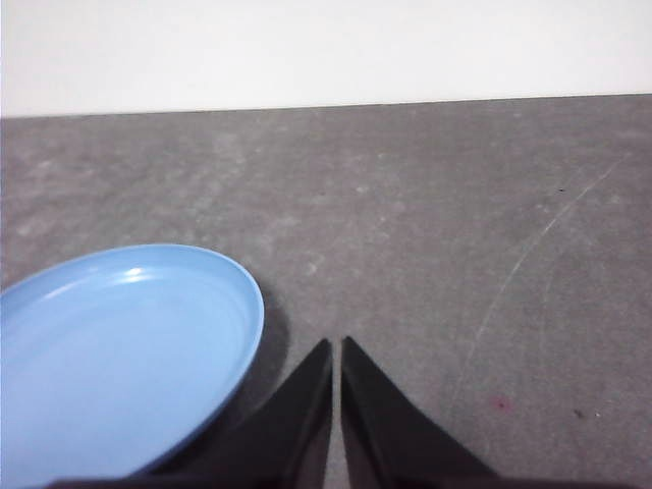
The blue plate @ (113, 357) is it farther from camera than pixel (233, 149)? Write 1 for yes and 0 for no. 0
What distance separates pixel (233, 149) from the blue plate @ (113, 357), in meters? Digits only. 0.351
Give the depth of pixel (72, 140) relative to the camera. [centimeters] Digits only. 65.6
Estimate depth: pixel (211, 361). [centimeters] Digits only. 28.3
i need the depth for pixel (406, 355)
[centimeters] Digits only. 27.6
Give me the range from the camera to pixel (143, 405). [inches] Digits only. 10.1
